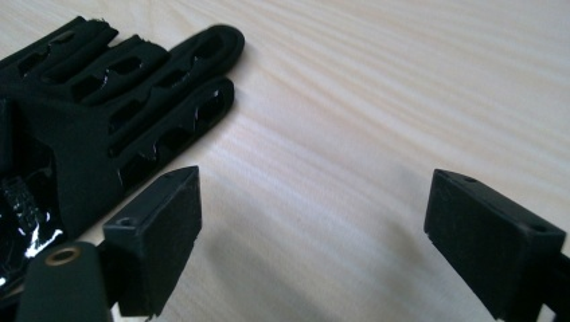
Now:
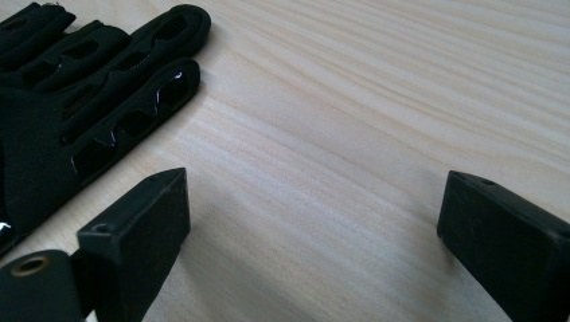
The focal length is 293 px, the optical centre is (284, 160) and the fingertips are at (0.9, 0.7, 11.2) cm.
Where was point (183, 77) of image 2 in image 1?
[220, 95]
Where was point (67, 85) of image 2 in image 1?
[112, 98]
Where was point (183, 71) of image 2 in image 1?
[220, 90]
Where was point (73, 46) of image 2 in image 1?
[117, 61]
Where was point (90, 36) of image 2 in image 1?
[133, 52]
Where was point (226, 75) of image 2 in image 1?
[257, 94]
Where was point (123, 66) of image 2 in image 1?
[164, 83]
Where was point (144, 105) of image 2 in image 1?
[184, 122]
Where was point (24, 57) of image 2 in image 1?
[72, 70]
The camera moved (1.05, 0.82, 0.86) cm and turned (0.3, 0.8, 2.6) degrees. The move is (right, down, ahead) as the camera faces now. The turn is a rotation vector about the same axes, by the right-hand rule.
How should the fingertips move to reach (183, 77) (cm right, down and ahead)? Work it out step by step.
Match in image 1: (220, 95)
Lens distortion: small
Corrected for the turn = (220, 95) rotated by (-0.3, -0.8, -2.6) degrees = (213, 99)
Parallax in x = 213 - 183 = 30 px
Pixels from centre = 213 - 284 = -71 px
Depth = (focal length * move right - pixels from centre * move ahead) / parallax = (293 * 1.05 - (-71) * 0.86) / 30 = (307.65 - (-61.06)) / 30 = 368.71 / 30 = 12.3 cm
Right of the camera = (x - centre x) * depth / focal length = (183 - 284) * 12.3 / 293 = -4.2 cm
Down from the camera = (y - centre y) * depth / focal length = (77 - 160) * 12.3 / 293 = -3.5 cm
From the fingertips = (right, down, depth) - fingertips = (-4.2, -3.5, 12.3) - (0.9, 0.7, 11.2) = (-5.1, -4.2, 1.1) cm
Between the fingers? no
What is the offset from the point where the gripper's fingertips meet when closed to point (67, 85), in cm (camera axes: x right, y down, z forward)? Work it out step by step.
Match in image 1: (112, 98)
Lens distortion: small
Corrected for the turn = (112, 98) rotated by (-0.3, -0.8, -2.6) degrees = (104, 107)
Parallax in x = 104 - 67 = 37 px
Pixels from centre = 104 - 284 = -180 px
Depth = (focal length * move right - pixels from centre * move ahead) / parallax = (293 * 1.05 - (-180) * 0.86) / 37 = (307.65 - (-154.8)) / 37 = 462.45 / 37 = 12.5 cm
Right of the camera = (x - centre x) * depth / focal length = (67 - 284) * 12.5 / 293 = -9.3 cm
Down from the camera = (y - centre y) * depth / focal length = (85 - 160) * 12.5 / 293 = -3.2 cm
From the fingertips = (right, down, depth) - fingertips = (-9.3, -3.2, 12.5) - (0.9, 0.7, 11.2) = (-10.2, -3.9, 1.3) cm
Between the fingers? no
